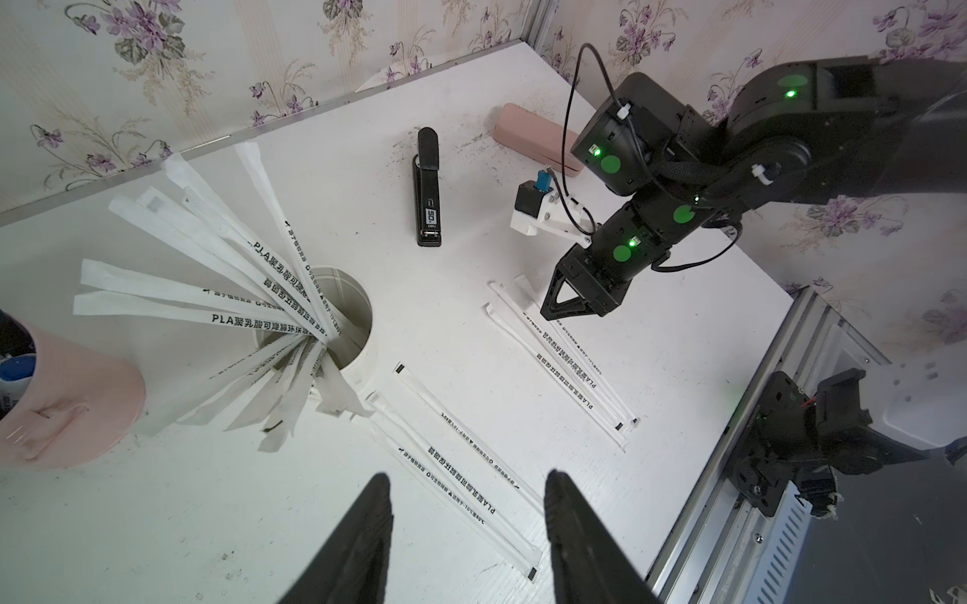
In this picture, how far from the camera is the pink case at (78, 407) in inches? Reply in plain English.
=> It's about 10.0 in away.
which way to nudge the arm for the pink case at (78, 407), left or right
Reply in plain English.
=> That's left.
